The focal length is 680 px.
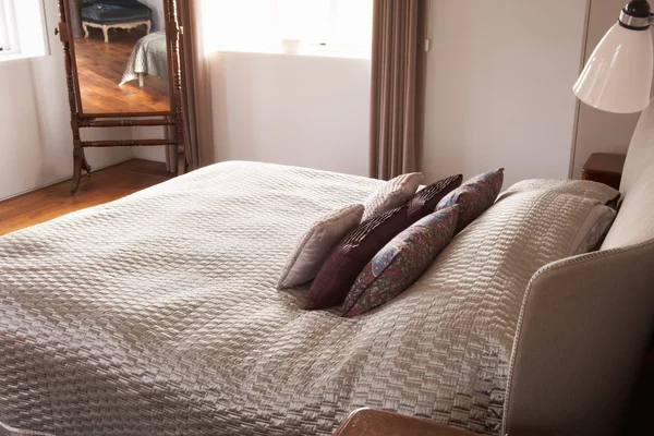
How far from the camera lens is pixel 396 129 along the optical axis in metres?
3.93

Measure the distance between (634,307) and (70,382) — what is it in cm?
123

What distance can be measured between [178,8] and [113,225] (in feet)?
8.54

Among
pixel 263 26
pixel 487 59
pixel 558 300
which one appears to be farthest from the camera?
pixel 263 26

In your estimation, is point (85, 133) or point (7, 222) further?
point (85, 133)

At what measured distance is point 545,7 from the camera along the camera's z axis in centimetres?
350

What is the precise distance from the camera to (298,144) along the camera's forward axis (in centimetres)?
448

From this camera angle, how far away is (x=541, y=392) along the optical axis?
3.79 feet

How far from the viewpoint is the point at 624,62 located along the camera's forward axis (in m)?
1.42

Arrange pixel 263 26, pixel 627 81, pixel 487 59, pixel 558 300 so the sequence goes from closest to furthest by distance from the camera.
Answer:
pixel 558 300 → pixel 627 81 → pixel 487 59 → pixel 263 26

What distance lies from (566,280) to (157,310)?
101 cm

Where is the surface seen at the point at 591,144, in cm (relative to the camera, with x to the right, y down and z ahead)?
(115, -32, 295)

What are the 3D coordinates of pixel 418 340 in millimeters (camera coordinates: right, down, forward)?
(186, 250, 1378)

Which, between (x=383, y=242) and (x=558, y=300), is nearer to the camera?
(x=558, y=300)

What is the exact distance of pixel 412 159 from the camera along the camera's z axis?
395cm

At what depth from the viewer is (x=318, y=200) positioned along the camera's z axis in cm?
250

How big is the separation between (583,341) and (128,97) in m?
3.72

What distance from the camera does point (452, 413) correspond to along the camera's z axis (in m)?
1.26

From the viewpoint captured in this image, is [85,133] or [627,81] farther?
[85,133]

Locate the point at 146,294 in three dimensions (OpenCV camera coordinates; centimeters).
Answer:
(-47, 20, 177)

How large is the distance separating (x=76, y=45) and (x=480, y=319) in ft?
11.7

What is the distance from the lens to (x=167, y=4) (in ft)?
13.7

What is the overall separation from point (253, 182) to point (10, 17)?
257 centimetres
